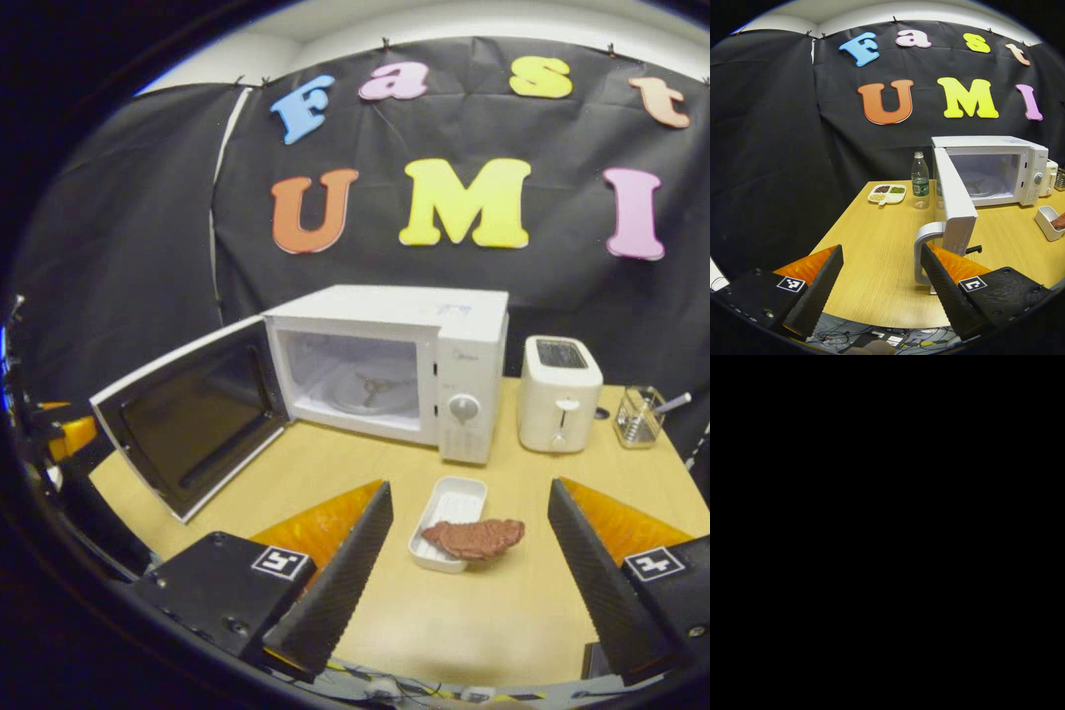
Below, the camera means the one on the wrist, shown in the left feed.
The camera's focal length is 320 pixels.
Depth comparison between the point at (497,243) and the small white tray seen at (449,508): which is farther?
the point at (497,243)
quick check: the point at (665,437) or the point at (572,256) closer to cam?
the point at (665,437)
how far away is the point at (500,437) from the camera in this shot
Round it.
0.51 meters
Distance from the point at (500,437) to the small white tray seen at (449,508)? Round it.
0.21 meters
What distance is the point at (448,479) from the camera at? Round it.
0.40 meters
